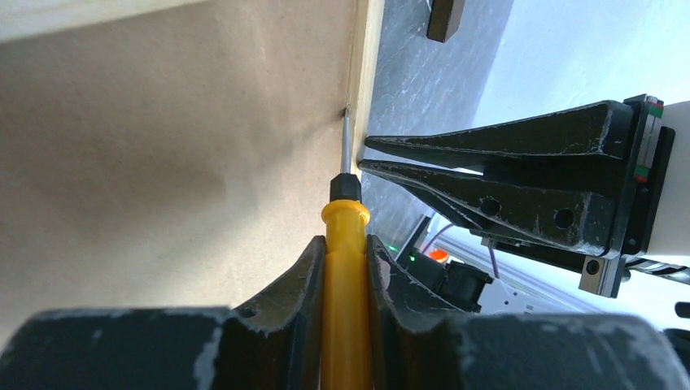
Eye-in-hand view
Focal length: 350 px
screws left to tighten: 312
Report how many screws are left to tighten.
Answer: 312 screws
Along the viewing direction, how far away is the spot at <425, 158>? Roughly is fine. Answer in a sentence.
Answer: As far as I can tell, the spot at <425, 158> is 20 cm from the camera.
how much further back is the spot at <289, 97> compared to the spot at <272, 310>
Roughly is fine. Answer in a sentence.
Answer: Along the optical axis, the spot at <289, 97> is offset behind the spot at <272, 310> by 7 cm.
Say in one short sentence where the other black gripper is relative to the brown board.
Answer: The other black gripper is to the right of the brown board.
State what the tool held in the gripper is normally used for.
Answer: turning screws
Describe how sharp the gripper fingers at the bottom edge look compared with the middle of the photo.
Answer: blurrier, out of focus
